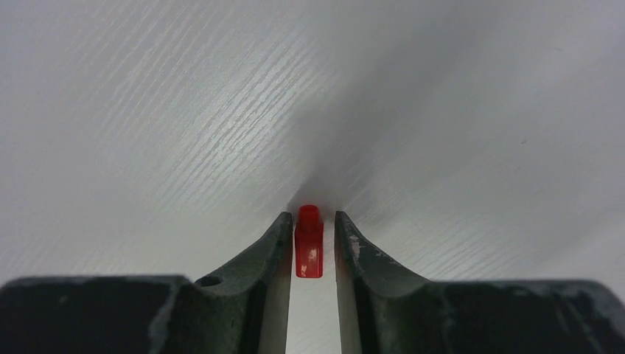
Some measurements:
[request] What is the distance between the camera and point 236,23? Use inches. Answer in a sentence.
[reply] Point 236,23 lies at roughly 4.9 inches from the camera.
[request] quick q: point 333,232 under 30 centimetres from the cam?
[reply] Yes.
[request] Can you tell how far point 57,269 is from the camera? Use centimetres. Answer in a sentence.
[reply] The z-distance from the camera to point 57,269 is 16.8 centimetres.
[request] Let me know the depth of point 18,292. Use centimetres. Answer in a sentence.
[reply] In this image, the depth of point 18,292 is roughly 3.5 centimetres.
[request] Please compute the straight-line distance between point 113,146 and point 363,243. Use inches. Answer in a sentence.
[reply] The 3D distance between point 113,146 and point 363,243 comes to 4.7 inches.
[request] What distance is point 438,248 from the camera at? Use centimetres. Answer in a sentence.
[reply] Point 438,248 is at a depth of 15.2 centimetres.
